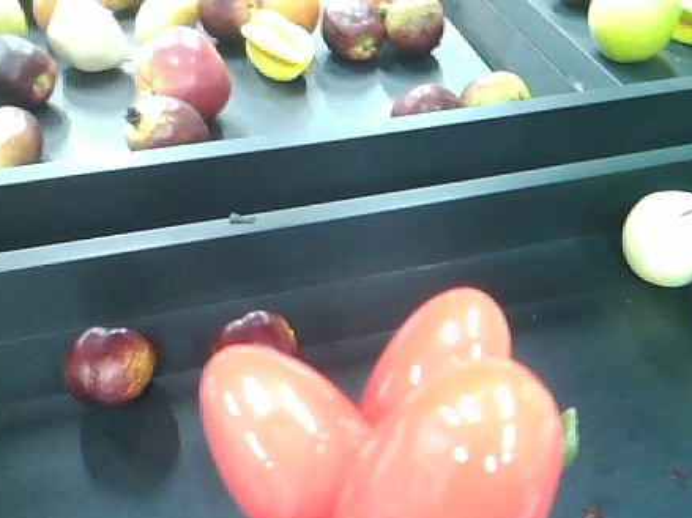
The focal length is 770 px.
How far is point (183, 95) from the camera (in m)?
0.81
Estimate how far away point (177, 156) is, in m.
0.71
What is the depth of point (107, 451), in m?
0.56
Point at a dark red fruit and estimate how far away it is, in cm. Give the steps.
Pixel: (109, 369)
Edge pixels: (107, 405), (112, 328)
Size in the image = sqrt((112 - 107)^2 + (405 - 328)^2) = 77 px
True size: about 5.6 cm
Depth = focal length * true size / size in the image = 770 * 5.6 / 77 = 56.0 cm
